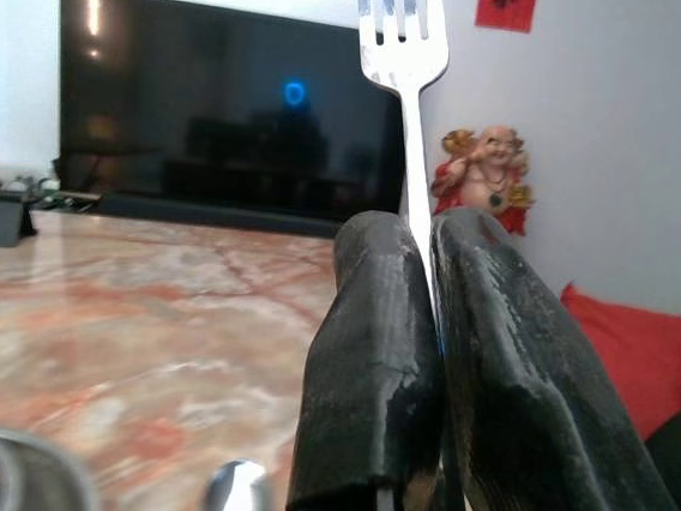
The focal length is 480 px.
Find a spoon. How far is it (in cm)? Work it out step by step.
Position in the image: (237, 494)
Endpoints: (206, 491), (270, 491)
Span in the image = 270 - 206 = 64 px
Real span ≈ 3.7 cm
Distance from the camera = focal length * real span / span in the image = 480 * 3.7 / 64 = 27.8 cm
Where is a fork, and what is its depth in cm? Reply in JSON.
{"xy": [401, 65], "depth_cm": 12.0}
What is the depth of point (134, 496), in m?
0.287
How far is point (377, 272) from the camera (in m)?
0.073
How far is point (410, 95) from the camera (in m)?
0.118
